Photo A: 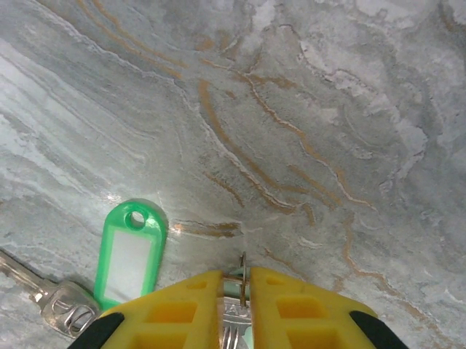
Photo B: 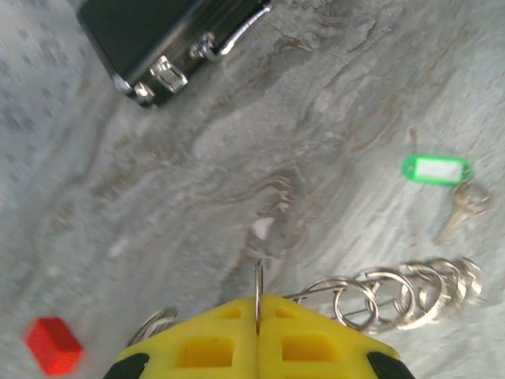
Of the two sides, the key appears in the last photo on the right.
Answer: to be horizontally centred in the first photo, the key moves right.
